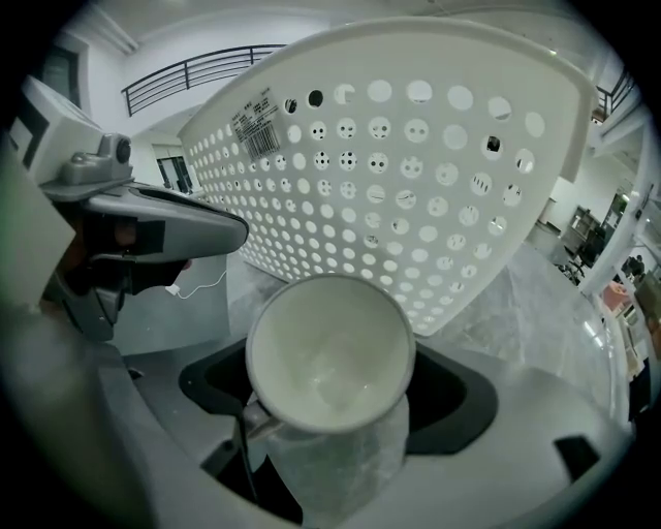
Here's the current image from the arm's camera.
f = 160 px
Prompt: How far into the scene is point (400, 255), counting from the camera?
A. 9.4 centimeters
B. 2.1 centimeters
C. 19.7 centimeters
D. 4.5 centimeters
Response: A

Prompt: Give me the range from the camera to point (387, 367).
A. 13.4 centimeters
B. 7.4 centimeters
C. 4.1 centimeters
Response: B

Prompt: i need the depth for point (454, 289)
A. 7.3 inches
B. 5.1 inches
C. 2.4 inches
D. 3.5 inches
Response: D

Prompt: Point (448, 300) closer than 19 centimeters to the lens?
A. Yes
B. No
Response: A

